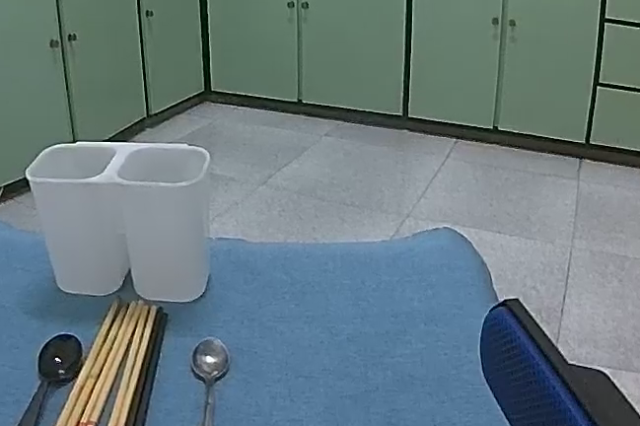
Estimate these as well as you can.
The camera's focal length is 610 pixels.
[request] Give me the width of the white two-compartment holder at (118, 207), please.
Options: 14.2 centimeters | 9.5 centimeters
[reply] 14.2 centimeters
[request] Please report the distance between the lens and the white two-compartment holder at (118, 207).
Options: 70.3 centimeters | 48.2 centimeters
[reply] 48.2 centimeters
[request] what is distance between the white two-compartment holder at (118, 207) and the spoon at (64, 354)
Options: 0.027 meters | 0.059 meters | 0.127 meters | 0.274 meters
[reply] 0.127 meters
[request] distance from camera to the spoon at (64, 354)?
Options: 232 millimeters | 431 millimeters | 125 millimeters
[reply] 431 millimeters
